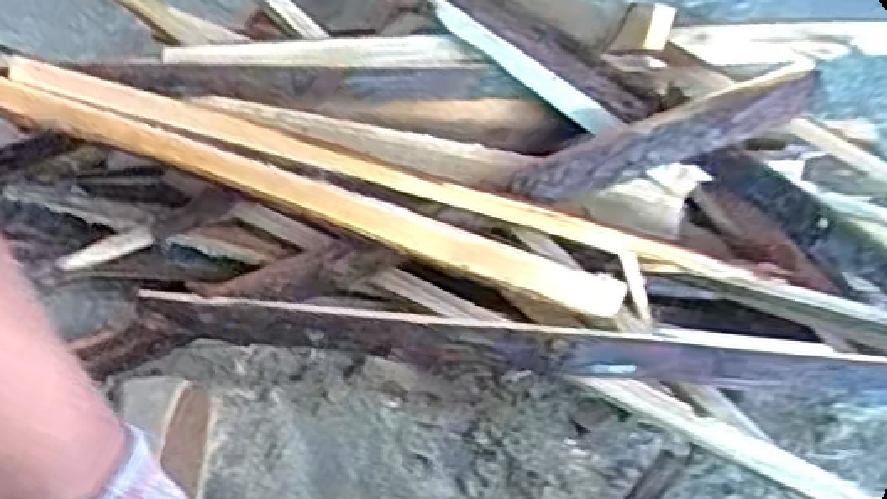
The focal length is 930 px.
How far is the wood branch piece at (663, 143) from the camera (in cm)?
52.7
